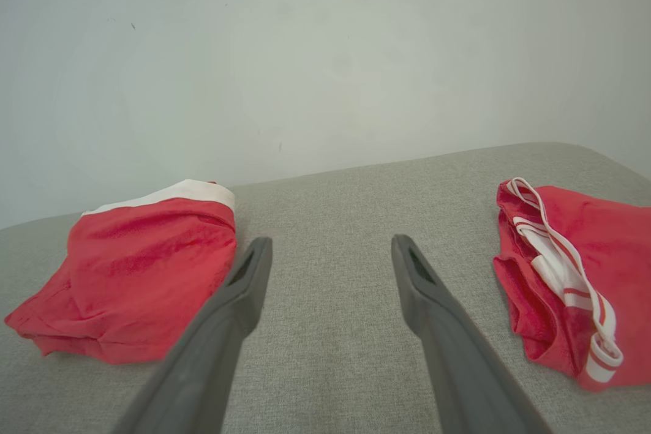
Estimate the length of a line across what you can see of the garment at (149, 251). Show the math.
True size ≈ 17.3 cm
Edge pixels: (71, 352), (204, 182)
Size in pixels = √((204 − 71)² + (352 − 182)²) = 216 px
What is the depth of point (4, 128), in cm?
56.0
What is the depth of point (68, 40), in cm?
48.1
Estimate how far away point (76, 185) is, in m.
0.63
